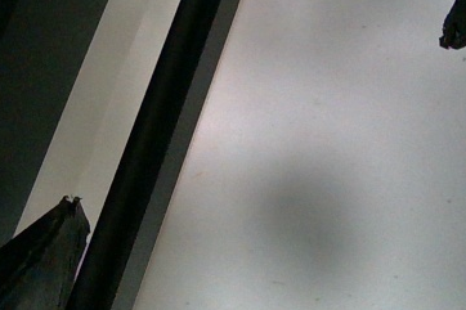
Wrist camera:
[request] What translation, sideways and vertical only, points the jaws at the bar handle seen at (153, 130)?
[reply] left 2.6 centimetres, up 1.1 centimetres
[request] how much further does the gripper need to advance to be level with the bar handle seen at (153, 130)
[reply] 1.0 centimetres
